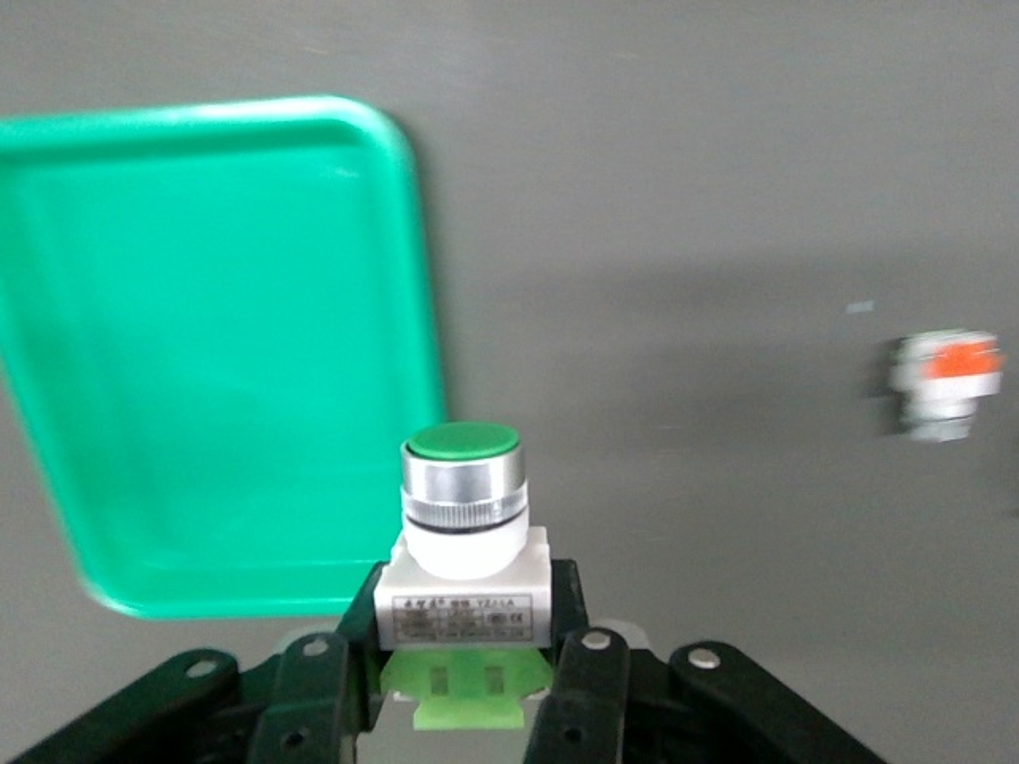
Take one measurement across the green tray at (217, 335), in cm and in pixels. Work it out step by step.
Physical size ≈ 33.4 cm
Edges: (200, 105), (239, 614)
Apparent size = √((239 - 200)² + (614 - 105)²) = 510 px
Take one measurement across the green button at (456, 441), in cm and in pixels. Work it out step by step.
Physical size ≈ 2.5 cm
Edges: (408, 441), (518, 441)
Apparent size = 518 - 408 = 110 px
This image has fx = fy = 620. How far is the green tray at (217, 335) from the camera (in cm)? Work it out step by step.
Depth = focal length · physical size / apparent size = 620 · 33.4 / 510 = 40.6 cm
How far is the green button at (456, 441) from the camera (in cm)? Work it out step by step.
Depth = focal length · physical size / apparent size = 620 · 2.5 / 110 = 14.1 cm
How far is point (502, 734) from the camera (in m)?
0.509
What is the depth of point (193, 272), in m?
0.376
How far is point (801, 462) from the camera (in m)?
0.410
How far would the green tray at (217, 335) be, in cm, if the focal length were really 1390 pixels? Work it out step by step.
Depth = focal length · physical size / apparent size = 1390 · 33.4 / 510 = 91.0 cm
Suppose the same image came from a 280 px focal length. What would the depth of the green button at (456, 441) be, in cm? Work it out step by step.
Depth = focal length · physical size / apparent size = 280 · 2.5 / 110 = 6.4 cm
